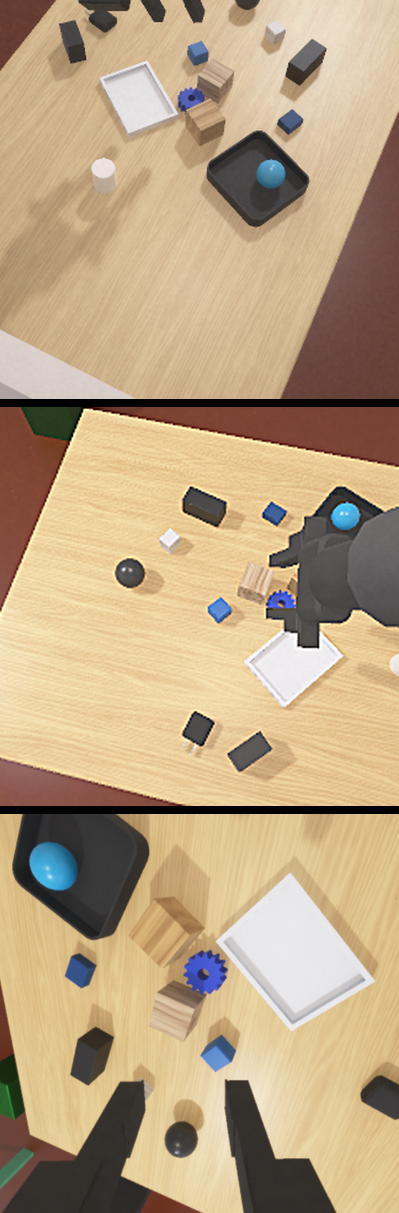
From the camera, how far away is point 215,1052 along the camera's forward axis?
28.8 centimetres

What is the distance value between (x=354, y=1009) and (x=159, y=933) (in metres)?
0.183

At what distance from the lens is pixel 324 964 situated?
0.791ft

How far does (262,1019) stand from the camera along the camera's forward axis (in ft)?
0.927

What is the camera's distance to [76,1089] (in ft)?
1.393

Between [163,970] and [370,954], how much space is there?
18.9cm

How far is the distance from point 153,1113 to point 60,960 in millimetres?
232

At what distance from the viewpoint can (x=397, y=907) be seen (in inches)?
8.33

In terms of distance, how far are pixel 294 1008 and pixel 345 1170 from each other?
21.0 cm

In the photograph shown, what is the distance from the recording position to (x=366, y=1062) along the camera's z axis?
26.6 centimetres

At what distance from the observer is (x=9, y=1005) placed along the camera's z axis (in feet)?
1.304

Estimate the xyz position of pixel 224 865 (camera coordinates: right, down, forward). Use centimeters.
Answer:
(2.1, -12.5, 23.8)

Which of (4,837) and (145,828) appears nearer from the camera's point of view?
(145,828)

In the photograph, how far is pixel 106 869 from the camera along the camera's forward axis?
0.270 m

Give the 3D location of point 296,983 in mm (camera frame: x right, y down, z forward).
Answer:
(88, -27, 255)

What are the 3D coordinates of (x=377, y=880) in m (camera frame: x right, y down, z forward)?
(0.132, -0.098, 0.209)

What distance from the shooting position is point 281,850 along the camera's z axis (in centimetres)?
22.0

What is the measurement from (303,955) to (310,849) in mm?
80

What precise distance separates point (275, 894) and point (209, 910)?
2.40 inches
